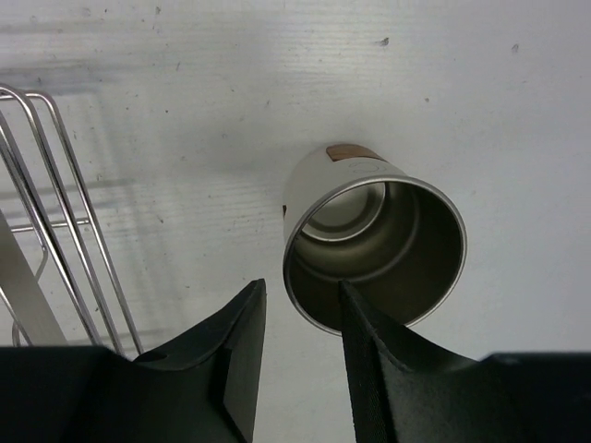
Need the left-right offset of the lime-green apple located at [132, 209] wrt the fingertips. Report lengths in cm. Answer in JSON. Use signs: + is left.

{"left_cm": null}

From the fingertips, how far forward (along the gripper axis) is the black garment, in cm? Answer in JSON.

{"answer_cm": null}

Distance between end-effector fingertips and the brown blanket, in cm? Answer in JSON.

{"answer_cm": null}

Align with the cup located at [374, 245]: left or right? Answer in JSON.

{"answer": "right"}

